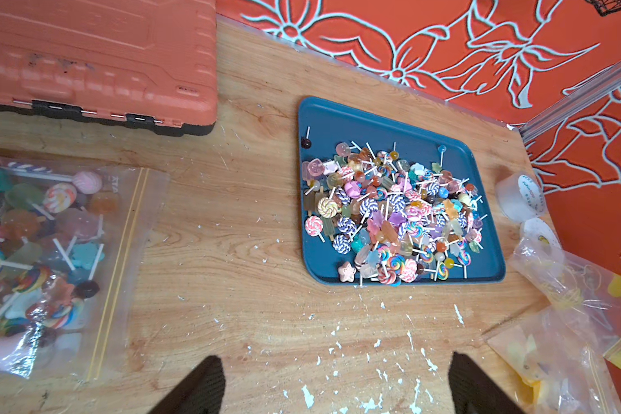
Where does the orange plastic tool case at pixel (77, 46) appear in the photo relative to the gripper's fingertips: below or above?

above

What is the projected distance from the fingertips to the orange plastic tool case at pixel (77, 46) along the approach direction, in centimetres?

22.8

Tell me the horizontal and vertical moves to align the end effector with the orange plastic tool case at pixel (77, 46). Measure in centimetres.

left 23.7 and up 10.1

